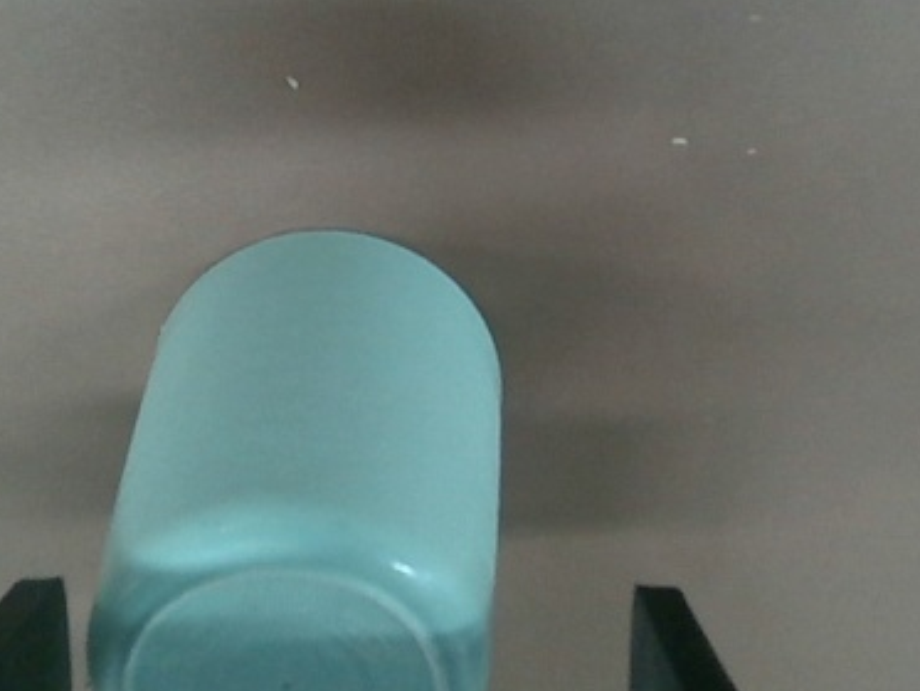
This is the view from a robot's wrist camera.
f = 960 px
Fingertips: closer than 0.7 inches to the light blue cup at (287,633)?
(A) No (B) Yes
(A)
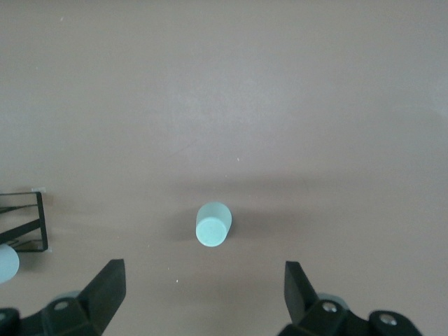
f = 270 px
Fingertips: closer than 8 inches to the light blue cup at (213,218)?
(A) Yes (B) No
(B)
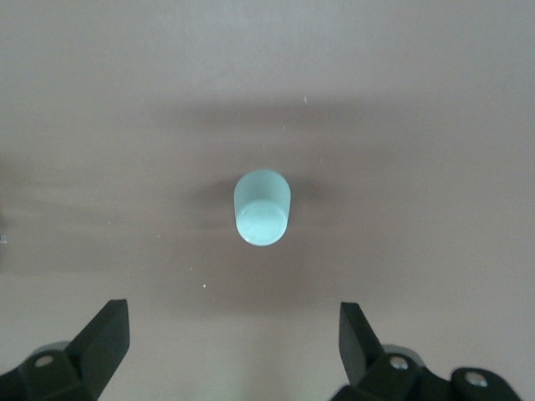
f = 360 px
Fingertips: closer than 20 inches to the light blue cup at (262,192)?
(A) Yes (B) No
(A)
